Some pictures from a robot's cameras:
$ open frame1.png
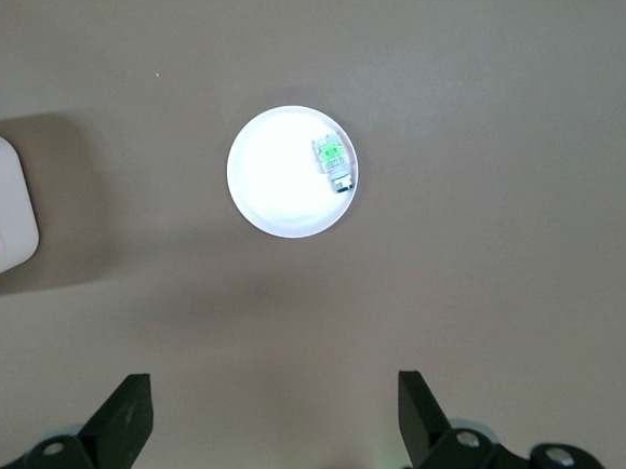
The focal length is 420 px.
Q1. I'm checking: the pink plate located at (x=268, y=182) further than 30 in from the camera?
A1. No.

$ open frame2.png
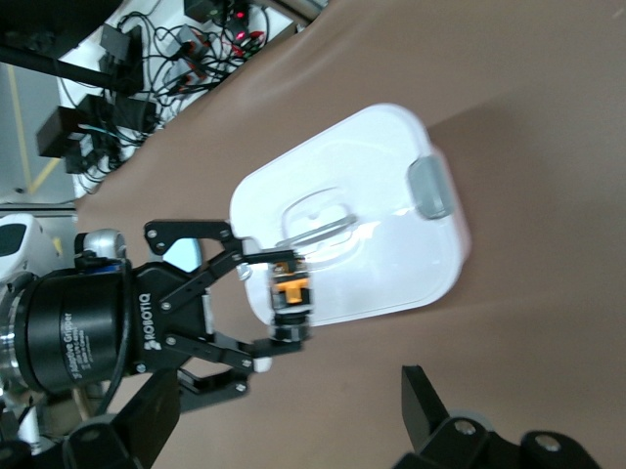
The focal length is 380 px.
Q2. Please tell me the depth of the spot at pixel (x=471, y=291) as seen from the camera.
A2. 20.7 in or so.

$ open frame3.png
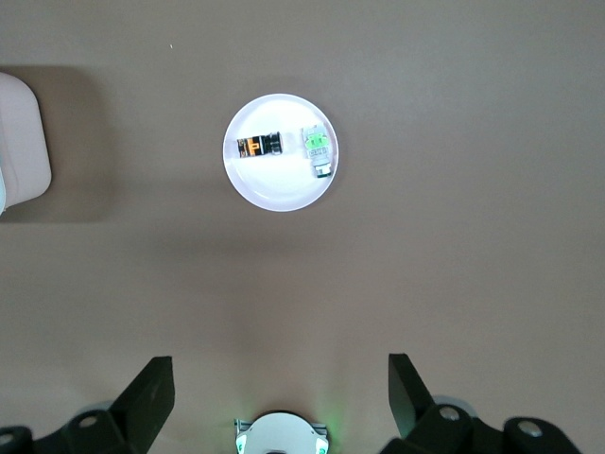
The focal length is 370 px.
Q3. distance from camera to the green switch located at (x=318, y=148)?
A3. Roughly 22.2 in from the viewpoint.

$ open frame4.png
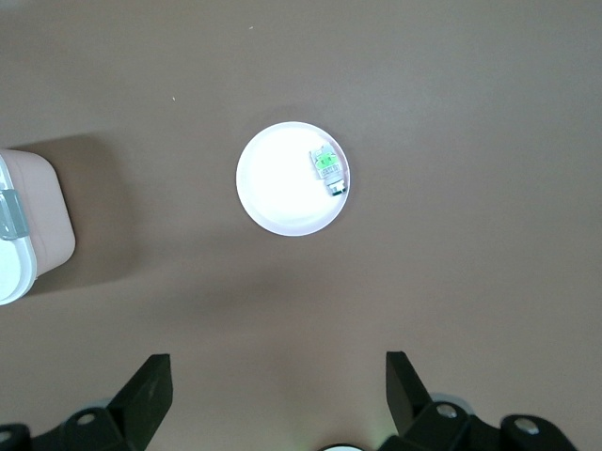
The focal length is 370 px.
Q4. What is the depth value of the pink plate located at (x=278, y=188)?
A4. It's about 23.8 in away.

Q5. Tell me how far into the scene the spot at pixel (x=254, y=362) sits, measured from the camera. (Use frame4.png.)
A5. Estimated at 26.2 in.

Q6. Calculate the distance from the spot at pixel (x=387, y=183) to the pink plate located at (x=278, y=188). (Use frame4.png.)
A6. Roughly 7.0 in.

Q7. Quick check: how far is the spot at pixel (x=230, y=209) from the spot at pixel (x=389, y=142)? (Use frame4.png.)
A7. About 11.2 in, straight-line.

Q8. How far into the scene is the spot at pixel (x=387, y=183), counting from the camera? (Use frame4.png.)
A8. 23.6 in, roughly.

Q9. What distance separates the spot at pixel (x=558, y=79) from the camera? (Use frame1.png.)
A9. I'd say 22.5 in.

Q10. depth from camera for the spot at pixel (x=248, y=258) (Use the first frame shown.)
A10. Its depth is about 24.7 in.

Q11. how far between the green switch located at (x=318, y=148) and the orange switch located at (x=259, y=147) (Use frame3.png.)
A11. Straight line: 3.7 in.

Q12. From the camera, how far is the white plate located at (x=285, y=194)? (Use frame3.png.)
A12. I'd say 24.1 in.

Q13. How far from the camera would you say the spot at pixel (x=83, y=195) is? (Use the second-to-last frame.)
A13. 24.8 in from the camera.

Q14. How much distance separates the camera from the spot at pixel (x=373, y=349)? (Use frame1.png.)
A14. Maybe 25.7 in.

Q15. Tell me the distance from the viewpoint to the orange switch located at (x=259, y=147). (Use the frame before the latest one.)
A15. I'd say 23.0 in.

